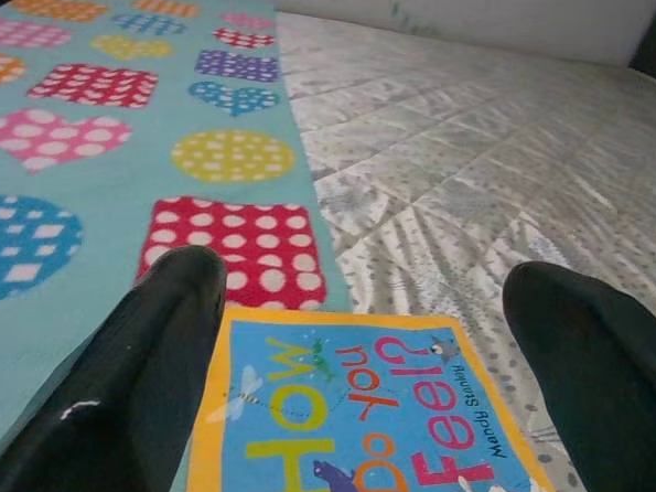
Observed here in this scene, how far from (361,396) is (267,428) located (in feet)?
0.194

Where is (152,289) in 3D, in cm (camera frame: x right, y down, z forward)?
(-3.0, 0.7, 7.7)

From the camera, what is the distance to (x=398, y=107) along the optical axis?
2.408 ft

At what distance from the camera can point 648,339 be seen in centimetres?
6.5

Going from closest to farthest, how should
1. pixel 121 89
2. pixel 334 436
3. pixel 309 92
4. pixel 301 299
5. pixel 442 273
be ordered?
pixel 334 436 → pixel 301 299 → pixel 442 273 → pixel 121 89 → pixel 309 92

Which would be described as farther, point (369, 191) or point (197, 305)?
point (369, 191)

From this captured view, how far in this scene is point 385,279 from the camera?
371mm

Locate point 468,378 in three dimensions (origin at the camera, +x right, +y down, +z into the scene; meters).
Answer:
(0.092, 0.088, 0.292)

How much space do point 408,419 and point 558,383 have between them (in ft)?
0.624

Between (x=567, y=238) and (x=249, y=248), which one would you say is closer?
(x=249, y=248)

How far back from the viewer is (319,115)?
64.6 cm

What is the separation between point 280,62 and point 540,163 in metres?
0.486

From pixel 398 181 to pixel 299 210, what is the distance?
148 millimetres

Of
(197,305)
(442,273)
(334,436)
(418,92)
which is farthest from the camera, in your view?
(418,92)

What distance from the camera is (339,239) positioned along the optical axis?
0.405 metres

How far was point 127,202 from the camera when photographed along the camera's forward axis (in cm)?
38.9

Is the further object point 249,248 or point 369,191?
point 369,191

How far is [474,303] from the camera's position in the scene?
0.363 metres

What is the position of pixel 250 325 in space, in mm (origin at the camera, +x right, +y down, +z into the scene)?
(-50, 52, 295)

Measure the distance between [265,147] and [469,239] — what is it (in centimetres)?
25.4

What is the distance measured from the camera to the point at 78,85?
574 millimetres

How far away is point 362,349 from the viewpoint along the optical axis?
0.973 ft

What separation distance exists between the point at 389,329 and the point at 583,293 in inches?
9.72
